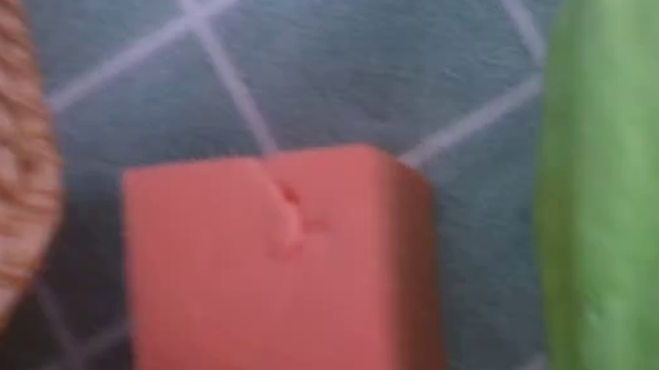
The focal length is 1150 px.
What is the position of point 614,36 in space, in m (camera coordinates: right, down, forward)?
(0.035, -0.019, 0.142)

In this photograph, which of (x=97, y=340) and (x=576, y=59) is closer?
(x=576, y=59)

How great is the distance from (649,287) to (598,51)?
0.102 ft

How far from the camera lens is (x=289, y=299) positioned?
0.17 metres

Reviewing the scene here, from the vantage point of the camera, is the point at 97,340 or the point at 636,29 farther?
the point at 97,340

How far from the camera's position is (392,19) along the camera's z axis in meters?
0.21

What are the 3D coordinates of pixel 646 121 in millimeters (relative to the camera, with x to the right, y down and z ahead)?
(38, -8, 136)

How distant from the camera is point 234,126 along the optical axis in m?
0.21

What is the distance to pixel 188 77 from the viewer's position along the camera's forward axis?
0.22 meters

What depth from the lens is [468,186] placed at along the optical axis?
19.9 cm

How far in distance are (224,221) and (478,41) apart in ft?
0.20

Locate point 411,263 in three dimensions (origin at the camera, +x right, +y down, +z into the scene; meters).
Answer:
(0.012, 0.012, 0.173)

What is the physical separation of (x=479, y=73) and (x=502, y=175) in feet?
0.06

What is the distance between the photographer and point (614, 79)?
14.0 cm

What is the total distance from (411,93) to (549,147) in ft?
0.19

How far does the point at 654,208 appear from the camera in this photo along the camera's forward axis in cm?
13.4

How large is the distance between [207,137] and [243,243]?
0.171 ft

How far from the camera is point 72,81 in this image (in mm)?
227

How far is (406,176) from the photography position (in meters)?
0.18

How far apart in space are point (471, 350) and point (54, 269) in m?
0.08

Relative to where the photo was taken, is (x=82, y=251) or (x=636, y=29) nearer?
(x=636, y=29)
